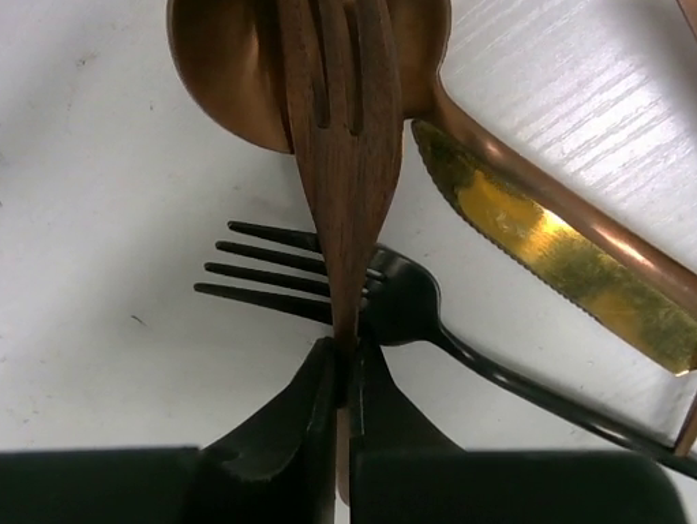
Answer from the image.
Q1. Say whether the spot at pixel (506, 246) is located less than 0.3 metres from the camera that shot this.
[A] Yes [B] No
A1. A

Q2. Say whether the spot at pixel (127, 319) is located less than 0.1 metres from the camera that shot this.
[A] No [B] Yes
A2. A

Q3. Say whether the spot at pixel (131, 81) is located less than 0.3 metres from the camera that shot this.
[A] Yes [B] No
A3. A

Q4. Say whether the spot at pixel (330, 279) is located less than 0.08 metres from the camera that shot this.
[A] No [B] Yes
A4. A

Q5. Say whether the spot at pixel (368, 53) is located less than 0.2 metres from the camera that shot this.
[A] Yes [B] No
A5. A

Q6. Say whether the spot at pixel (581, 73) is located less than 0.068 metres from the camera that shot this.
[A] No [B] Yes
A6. A

